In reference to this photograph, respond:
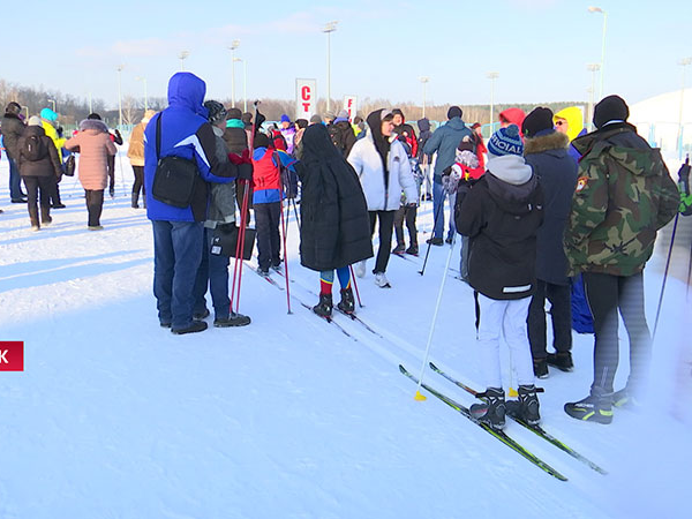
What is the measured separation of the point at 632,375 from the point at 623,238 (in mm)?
912

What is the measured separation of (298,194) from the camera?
15.1 metres

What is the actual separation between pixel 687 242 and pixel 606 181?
5.82ft

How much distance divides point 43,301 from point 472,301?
13.6 feet

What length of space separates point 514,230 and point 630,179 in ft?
2.27

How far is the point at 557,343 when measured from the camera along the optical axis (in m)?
4.47

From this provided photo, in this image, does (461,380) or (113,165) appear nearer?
(461,380)

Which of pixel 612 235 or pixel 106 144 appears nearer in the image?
pixel 612 235

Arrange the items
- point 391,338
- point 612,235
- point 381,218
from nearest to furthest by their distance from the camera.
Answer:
point 612,235 < point 391,338 < point 381,218

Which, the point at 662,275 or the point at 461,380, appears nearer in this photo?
the point at 461,380

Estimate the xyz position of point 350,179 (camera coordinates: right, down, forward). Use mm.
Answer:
(36, -688, 5452)

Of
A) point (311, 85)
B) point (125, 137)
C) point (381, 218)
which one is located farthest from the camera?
point (125, 137)

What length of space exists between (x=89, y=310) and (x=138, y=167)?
7.20m

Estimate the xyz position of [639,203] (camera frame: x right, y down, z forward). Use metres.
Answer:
(1.61, -0.31, 3.42)

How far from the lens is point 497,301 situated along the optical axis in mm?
3498

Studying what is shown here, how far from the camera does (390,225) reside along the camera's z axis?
6834 mm

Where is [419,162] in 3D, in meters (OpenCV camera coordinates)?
(1.48, -1.97, 12.76)

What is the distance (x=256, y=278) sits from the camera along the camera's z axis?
731cm

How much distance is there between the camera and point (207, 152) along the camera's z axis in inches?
192

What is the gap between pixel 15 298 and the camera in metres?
6.30

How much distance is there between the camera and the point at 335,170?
5371 mm

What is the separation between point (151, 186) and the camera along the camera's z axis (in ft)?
16.1

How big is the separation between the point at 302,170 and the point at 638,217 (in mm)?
2834
